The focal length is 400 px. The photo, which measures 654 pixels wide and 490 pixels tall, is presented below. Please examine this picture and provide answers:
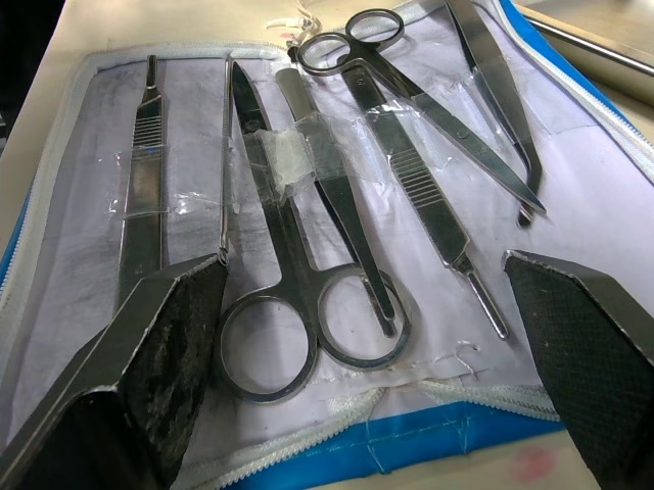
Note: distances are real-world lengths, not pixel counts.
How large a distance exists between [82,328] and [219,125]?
7.7 cm

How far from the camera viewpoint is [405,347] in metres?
0.088

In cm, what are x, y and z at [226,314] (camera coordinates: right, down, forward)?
(-2.4, 1.7, 9.7)

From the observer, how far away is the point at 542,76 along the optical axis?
0.141 m

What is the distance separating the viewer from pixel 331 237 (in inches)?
4.28

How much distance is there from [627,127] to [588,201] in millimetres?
31

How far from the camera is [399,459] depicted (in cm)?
7.9

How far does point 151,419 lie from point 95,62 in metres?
0.155

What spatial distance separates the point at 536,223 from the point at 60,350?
0.394 ft

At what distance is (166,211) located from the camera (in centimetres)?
11.3

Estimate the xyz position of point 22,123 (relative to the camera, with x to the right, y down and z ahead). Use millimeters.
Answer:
(-113, -45, 147)

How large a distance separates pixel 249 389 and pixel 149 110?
0.344ft

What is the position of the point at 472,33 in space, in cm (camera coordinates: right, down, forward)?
(5.8, -8.4, 15.9)

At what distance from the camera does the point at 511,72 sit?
0.471 ft

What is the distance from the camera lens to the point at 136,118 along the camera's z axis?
13.9 cm

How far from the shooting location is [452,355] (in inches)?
3.51

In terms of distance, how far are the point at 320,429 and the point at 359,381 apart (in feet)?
0.043

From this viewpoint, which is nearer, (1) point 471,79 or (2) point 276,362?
(2) point 276,362

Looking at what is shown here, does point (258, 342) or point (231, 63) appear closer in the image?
point (258, 342)

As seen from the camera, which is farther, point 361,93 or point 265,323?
point 361,93

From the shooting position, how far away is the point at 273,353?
9.3 centimetres

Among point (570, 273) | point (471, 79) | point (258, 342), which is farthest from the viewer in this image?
point (471, 79)

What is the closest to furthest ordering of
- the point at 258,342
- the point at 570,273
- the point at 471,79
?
the point at 570,273 < the point at 258,342 < the point at 471,79
